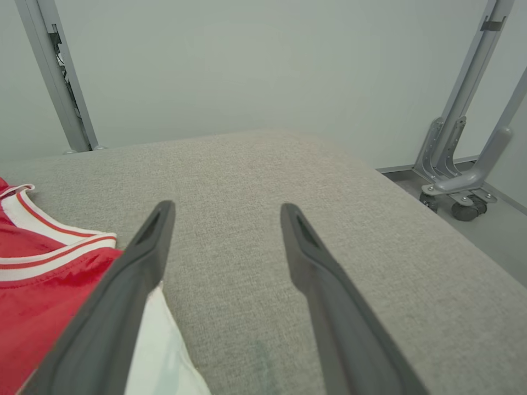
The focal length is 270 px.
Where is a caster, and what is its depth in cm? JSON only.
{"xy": [464, 213], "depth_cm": 71.7}
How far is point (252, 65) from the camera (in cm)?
61.5
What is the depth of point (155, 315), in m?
0.150
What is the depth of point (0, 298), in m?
0.165
